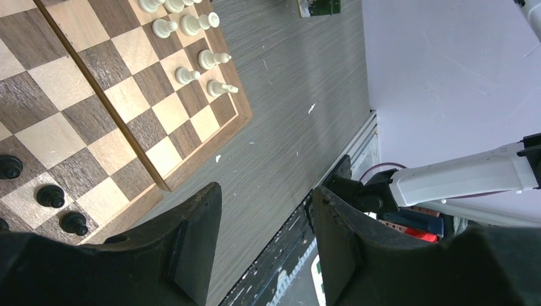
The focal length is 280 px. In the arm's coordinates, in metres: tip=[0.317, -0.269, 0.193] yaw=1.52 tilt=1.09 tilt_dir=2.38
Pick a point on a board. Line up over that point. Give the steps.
Board: at (166, 182)
Where the gripper would land: (135, 160)
Error right in the image ≈ 0.028 m
Error up in the image ≈ -0.026 m
Image right, in the arm's axes = (cos(yaw), sin(yaw)) = (cos(1.52), sin(1.52)) = (0.051, 0.999)
Image up, in the arm's axes = (-sin(yaw), cos(yaw)) = (-0.999, 0.051)
Move = error right * image right + error up * image up = 0.028 * (0.051, 0.999) + (-0.026) * (-0.999, 0.051) = (0.027, 0.027) m
Target = tip + move = (0.317, -0.269) + (0.027, 0.027) = (0.344, -0.242) m
Length of the move = sqrt(0.027^2 + 0.027^2) = 0.038 m
Lined up before the move (within 0.02 m)? 0.038 >= 0.02, so no
